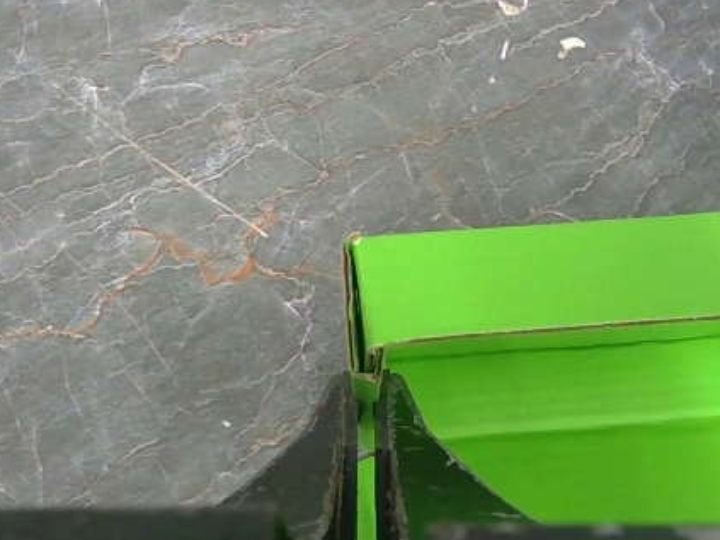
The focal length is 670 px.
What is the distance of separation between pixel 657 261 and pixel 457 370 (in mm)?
74

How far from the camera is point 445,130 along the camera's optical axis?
0.709ft

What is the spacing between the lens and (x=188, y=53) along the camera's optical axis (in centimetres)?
22.8

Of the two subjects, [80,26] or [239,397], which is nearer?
[239,397]

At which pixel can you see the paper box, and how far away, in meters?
(625, 392), 0.178 meters

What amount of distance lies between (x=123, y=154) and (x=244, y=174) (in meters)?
0.039

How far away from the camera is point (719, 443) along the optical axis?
17.4cm

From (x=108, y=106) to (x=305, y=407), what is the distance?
119mm

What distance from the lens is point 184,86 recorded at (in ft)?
0.734

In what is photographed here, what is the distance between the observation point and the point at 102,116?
220 mm

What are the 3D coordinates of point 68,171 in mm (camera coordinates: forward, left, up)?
(213, 91, 31)

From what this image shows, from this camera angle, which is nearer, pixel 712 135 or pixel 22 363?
pixel 22 363

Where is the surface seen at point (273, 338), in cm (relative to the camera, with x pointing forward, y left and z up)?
(19.2, 2.5, -2.0)

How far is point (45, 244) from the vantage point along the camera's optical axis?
0.204 metres

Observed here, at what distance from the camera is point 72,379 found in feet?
0.621

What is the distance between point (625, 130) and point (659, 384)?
85 millimetres

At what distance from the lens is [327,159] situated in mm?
213

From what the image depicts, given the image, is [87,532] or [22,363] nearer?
[87,532]
